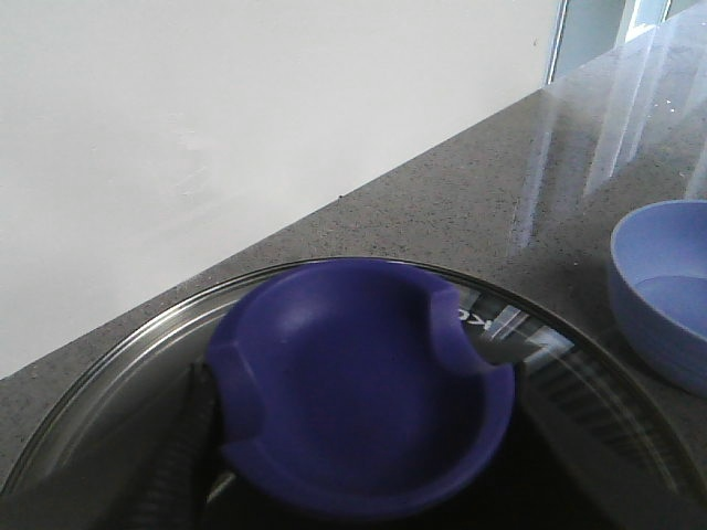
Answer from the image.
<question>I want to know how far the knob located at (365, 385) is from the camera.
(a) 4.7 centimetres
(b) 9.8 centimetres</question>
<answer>b</answer>
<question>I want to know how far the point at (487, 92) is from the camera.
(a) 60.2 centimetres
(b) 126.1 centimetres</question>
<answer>a</answer>
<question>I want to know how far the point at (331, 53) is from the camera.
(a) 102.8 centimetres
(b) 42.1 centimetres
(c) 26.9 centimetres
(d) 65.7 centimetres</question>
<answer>b</answer>
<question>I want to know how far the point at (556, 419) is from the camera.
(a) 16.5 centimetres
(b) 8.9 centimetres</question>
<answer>b</answer>
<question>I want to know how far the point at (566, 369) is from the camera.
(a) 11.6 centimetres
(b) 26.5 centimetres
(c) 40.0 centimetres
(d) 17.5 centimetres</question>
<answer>d</answer>
